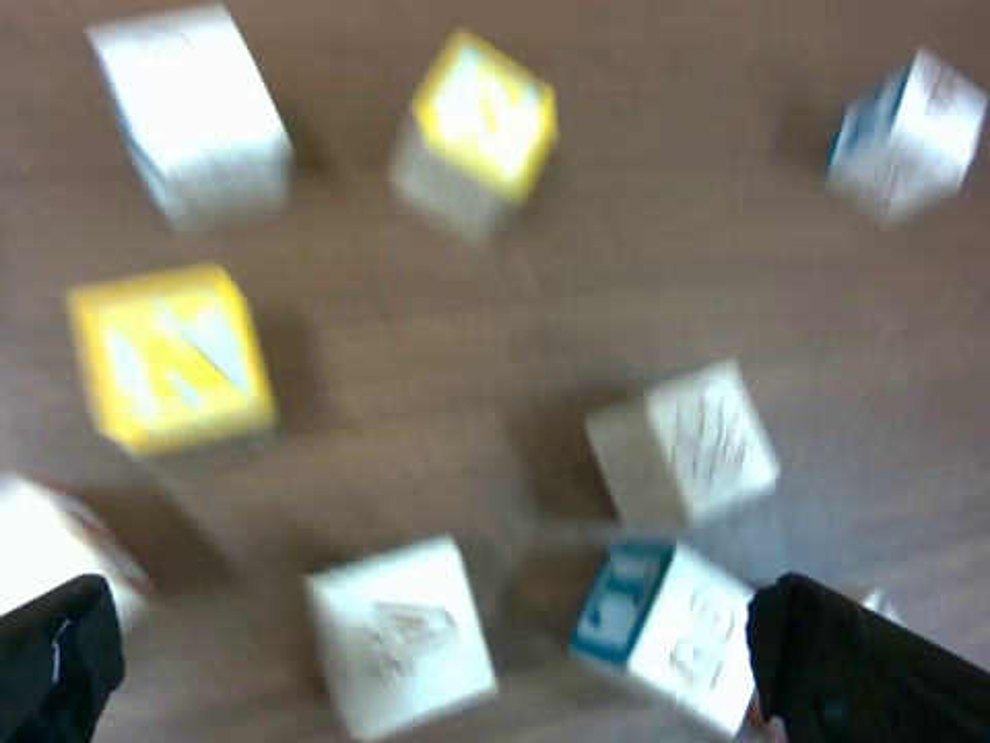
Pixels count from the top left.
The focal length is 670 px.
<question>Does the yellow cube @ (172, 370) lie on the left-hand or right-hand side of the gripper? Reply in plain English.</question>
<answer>Relative to my fingers, the yellow cube @ (172, 370) is on my left.</answer>
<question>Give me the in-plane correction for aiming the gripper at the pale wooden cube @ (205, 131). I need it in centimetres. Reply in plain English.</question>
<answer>The gripper is lined up with the pale wooden cube @ (205, 131) once it moves 5.1 centimeters to the left and 5.6 centimeters up.</answer>
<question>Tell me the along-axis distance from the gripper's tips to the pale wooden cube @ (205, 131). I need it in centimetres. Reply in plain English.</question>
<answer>Along where the gripper points, the separation between its tips and the pale wooden cube @ (205, 131) is 8.2 centimeters.</answer>
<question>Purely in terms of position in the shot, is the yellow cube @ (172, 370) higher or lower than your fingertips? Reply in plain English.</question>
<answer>In the shot, the yellow cube @ (172, 370) appears higher than the fingertips.</answer>
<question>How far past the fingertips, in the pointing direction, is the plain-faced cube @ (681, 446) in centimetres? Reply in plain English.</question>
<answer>The gripper's remaining advance to be level with the plain-faced cube @ (681, 446) is 6.2 centimeters.</answer>
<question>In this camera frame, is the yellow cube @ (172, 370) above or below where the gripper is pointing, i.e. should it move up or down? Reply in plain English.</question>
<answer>From the wrist cam's viewpoint, getting the tool on the yellow cube @ (172, 370) means going up.</answer>
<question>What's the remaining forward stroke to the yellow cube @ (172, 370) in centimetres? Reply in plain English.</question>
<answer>The axial distance from the jaws to the yellow cube @ (172, 370) is 4.5 centimeters.</answer>
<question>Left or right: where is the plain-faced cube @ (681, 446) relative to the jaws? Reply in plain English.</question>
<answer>The side of the gripper that the plain-faced cube @ (681, 446) is on is the right.</answer>
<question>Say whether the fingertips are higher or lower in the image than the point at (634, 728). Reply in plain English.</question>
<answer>In the image, the fingertips appear higher than the point at (634, 728).</answer>
